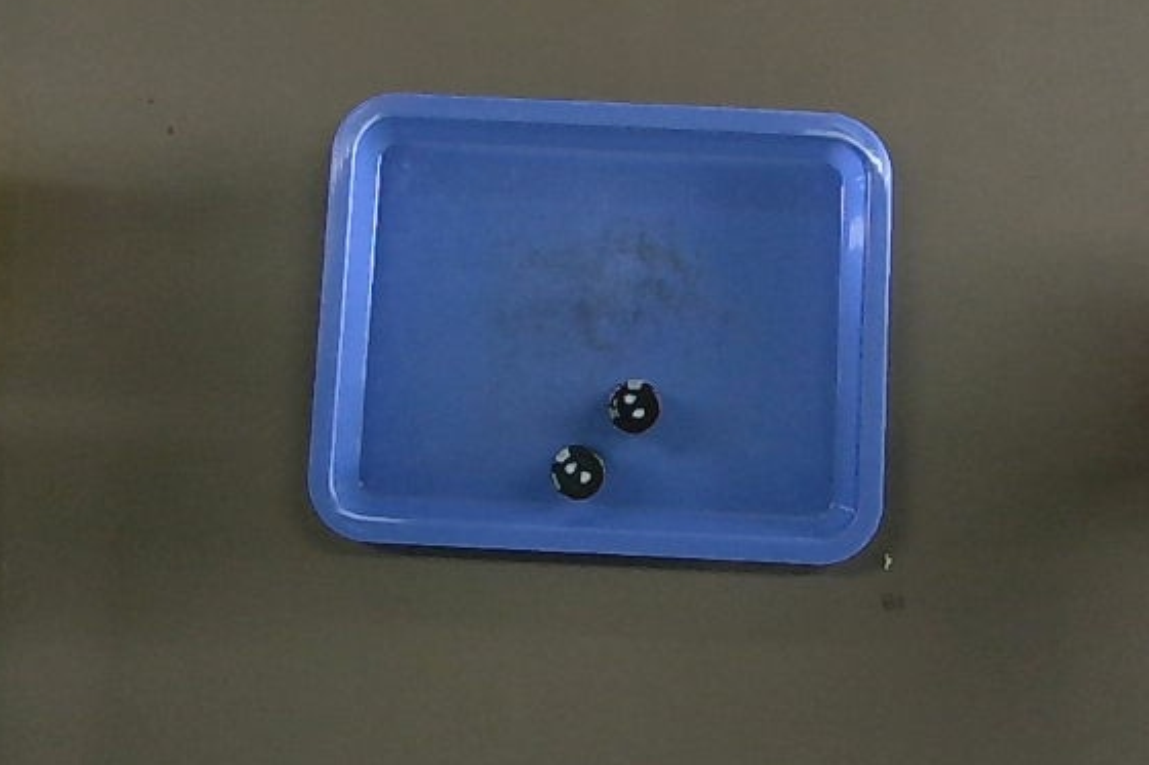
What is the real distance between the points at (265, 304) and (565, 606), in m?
0.26
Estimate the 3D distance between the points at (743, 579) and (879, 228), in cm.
22.3
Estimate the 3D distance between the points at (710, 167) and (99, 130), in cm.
37.7
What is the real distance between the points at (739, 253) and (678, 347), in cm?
6.9
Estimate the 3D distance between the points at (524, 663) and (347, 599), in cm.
11.2
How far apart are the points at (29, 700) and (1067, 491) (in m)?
0.62
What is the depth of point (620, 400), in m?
0.81
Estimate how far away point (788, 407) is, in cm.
84.5
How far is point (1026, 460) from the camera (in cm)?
84.4
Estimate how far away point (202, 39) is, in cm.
87.7
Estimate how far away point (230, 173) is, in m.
0.86
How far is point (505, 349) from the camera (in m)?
0.85
